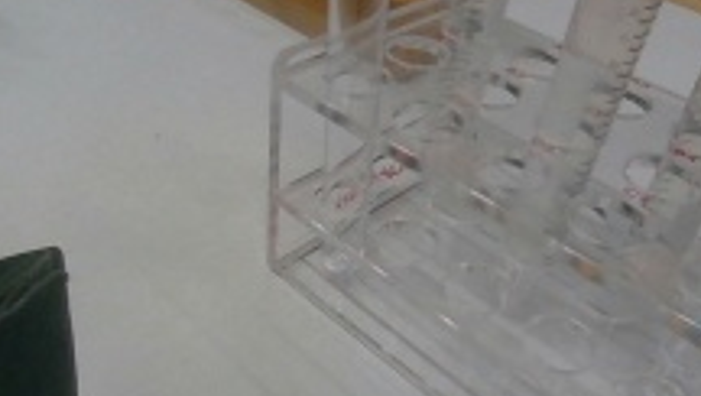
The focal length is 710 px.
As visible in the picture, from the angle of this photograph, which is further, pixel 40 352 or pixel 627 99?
pixel 627 99

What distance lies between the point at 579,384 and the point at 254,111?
173 millimetres

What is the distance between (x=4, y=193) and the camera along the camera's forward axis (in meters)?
0.241

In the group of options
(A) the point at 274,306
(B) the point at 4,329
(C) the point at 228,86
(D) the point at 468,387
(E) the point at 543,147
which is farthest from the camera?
(C) the point at 228,86

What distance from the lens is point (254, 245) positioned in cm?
23.2

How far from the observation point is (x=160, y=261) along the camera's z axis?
0.727 feet

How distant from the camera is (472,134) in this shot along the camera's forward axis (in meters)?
0.167

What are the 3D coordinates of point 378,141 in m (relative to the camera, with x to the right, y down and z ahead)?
(0.006, -0.013, 0.163)

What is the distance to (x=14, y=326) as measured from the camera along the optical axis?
6.6 centimetres

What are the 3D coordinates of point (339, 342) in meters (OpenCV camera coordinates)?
(-0.003, 0.042, 0.202)

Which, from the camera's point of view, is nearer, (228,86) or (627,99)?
(627,99)

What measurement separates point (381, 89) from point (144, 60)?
0.592ft

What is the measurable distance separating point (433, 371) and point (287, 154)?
11.3 centimetres

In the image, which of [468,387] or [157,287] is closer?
[468,387]

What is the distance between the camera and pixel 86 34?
0.336m

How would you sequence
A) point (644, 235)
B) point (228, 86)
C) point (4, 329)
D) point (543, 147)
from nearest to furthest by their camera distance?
point (4, 329), point (644, 235), point (543, 147), point (228, 86)

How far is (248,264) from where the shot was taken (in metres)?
0.224

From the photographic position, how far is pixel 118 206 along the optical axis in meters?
0.241

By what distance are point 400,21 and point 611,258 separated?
0.316 feet

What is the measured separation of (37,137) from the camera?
0.878 feet

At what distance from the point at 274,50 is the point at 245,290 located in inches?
6.31

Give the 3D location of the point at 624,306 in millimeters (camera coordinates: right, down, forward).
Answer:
(52, 21, 133)

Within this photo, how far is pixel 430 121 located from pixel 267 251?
8.3 centimetres
